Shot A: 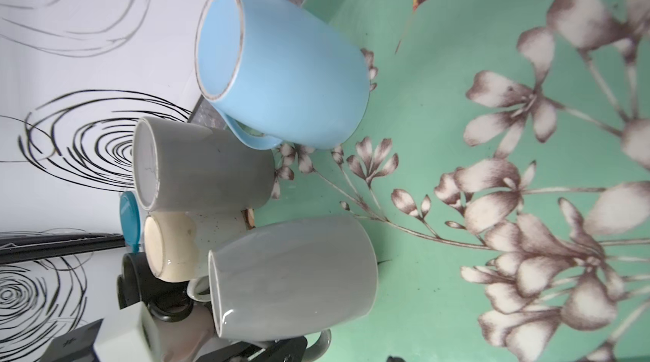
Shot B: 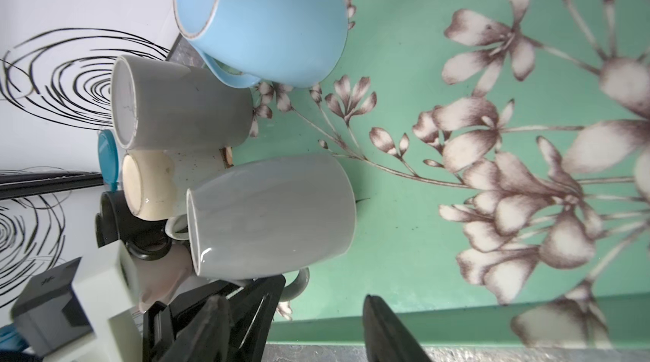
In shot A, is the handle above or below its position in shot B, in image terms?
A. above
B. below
B.
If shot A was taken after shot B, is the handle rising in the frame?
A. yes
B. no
B.
